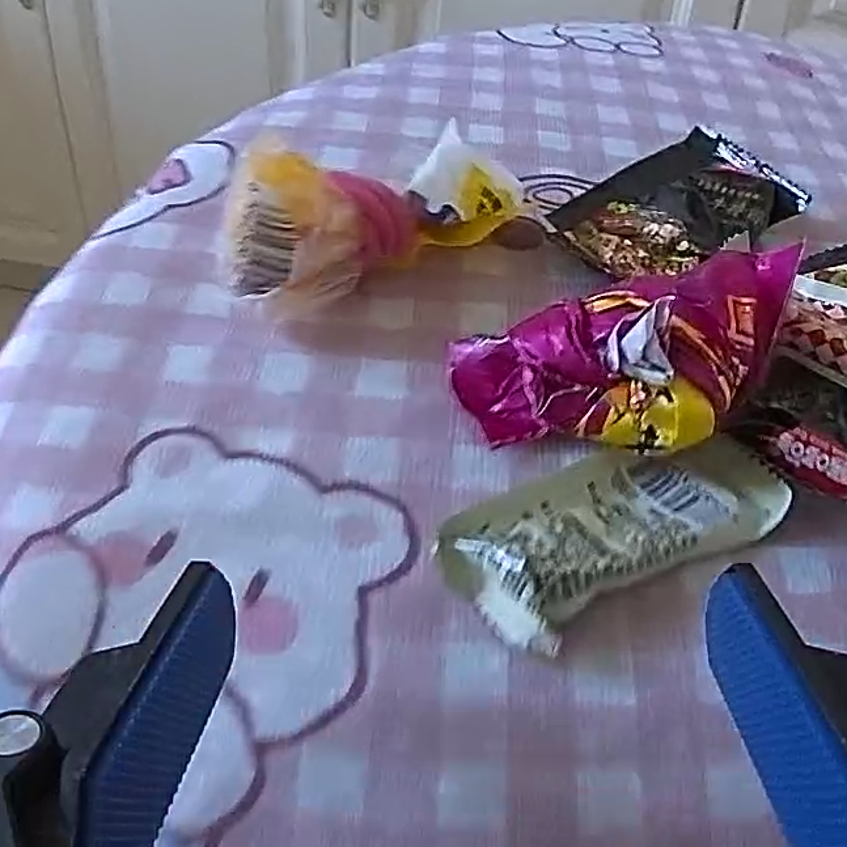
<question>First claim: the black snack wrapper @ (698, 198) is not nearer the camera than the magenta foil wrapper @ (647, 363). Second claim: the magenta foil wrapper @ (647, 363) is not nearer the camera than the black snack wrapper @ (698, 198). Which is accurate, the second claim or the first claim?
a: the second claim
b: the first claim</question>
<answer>b</answer>
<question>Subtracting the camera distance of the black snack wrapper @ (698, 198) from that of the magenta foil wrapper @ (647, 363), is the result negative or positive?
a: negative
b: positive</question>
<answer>a</answer>
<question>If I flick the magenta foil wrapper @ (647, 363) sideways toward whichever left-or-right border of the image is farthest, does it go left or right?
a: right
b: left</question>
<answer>b</answer>
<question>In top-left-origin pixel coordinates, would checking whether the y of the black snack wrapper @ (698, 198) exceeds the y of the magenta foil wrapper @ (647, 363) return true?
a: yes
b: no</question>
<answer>b</answer>
